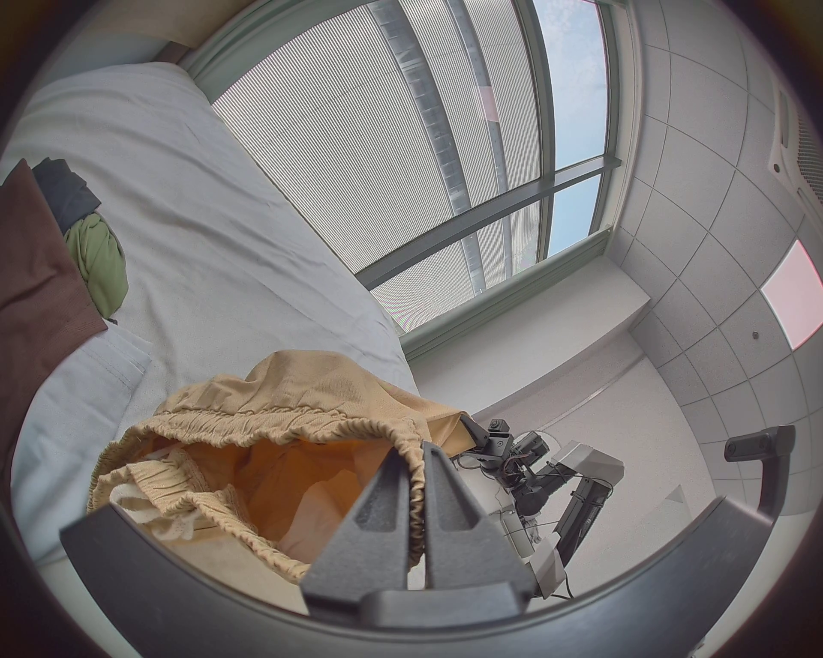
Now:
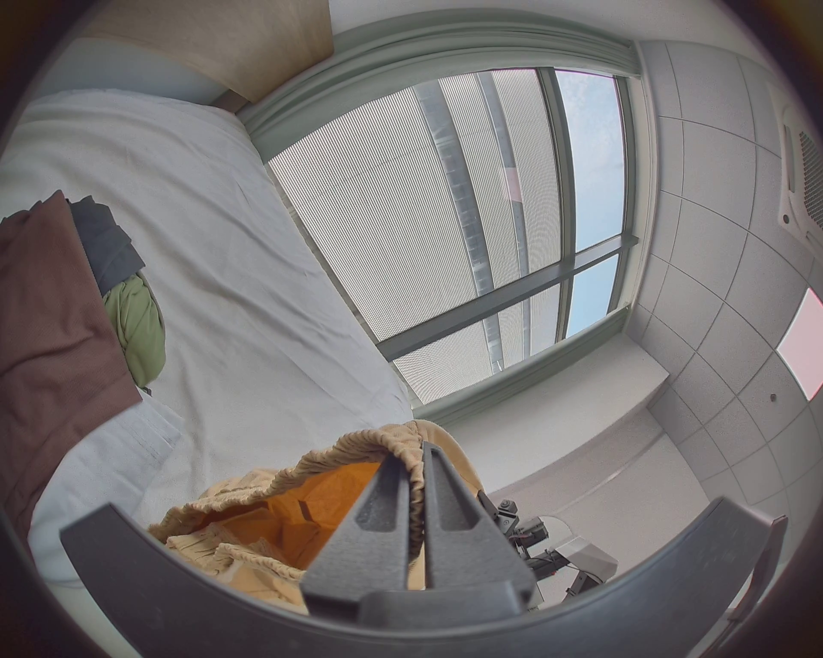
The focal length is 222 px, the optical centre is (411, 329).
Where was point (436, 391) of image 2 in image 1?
[418, 315]
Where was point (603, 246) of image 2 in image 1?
[584, 165]
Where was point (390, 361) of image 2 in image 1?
[369, 289]
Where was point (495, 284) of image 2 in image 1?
[473, 204]
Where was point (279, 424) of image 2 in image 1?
[256, 345]
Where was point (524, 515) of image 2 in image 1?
[516, 432]
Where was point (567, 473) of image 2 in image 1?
[552, 391]
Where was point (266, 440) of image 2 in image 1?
[244, 360]
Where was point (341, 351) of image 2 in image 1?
[315, 277]
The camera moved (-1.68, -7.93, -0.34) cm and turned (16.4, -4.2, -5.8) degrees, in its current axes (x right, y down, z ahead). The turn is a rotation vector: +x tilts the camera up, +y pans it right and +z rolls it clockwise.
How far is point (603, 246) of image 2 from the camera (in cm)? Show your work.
In image 1: (584, 165)
Lens distortion: too large to triangulate
Depth by eye ≈ 154.8 cm
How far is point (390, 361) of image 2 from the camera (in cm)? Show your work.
In image 1: (369, 289)
Lens distortion: small
With the camera's turn undone = (369, 289) rotated by (-16.4, 4.2, 5.8) degrees = (387, 350)
Shift in y = 350 - 361 = -11 px
Pixels from centre = 350 - 329 = 21 px
Depth = (focal length · move down - pixels from centre · move ahead) / shift = (222 · (-7.93) - 21 · (-0.34)) / (-11) = (-1760.46 - (-7.14)) / (-11) = -1753.32 / (-11) = 159.4 cm
